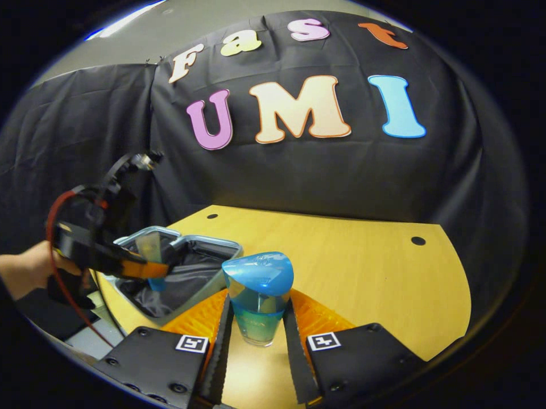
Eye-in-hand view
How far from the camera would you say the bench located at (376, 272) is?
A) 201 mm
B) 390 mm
B
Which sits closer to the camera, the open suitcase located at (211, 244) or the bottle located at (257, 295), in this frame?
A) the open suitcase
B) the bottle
B
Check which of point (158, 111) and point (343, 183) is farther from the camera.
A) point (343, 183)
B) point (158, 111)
B
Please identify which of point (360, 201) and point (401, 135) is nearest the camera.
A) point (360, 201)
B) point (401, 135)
B
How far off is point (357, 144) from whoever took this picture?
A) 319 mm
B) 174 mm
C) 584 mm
C
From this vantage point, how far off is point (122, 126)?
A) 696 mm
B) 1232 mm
A
